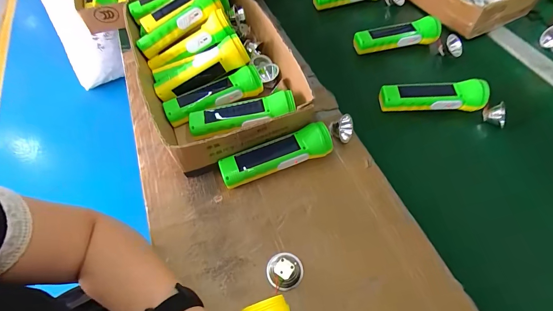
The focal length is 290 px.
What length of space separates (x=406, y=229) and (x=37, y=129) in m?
2.056

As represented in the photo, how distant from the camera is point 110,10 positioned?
0.591 metres

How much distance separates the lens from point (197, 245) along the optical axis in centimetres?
37.9

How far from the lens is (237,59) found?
0.484 m

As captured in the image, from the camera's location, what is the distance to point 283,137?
42.8 centimetres

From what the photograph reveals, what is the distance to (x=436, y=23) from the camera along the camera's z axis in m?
0.572

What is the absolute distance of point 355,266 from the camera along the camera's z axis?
1.185 feet

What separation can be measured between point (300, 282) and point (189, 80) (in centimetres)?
35.4

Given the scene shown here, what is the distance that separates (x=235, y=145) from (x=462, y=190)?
0.784 metres

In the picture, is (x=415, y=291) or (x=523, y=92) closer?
(x=415, y=291)

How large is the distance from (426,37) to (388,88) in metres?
0.178

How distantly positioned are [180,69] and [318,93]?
9.67 inches

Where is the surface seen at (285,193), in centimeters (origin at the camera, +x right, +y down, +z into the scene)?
(1.3, 5.4, 41.6)

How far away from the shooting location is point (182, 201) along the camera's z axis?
41.4 cm

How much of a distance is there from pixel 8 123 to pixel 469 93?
2240 millimetres

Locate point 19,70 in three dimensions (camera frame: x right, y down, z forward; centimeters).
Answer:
(-143.7, -47.4, 161.6)

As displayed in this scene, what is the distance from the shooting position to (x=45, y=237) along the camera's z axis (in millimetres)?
307

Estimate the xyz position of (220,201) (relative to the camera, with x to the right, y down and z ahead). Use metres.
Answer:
(-0.080, 0.066, 0.411)

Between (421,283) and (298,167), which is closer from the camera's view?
(421,283)

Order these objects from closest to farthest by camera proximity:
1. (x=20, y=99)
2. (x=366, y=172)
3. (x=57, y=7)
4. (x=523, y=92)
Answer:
(x=366, y=172) → (x=523, y=92) → (x=57, y=7) → (x=20, y=99)

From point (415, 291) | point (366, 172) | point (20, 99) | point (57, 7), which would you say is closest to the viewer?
point (415, 291)

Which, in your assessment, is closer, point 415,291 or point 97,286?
point 97,286

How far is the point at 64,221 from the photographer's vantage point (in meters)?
0.320
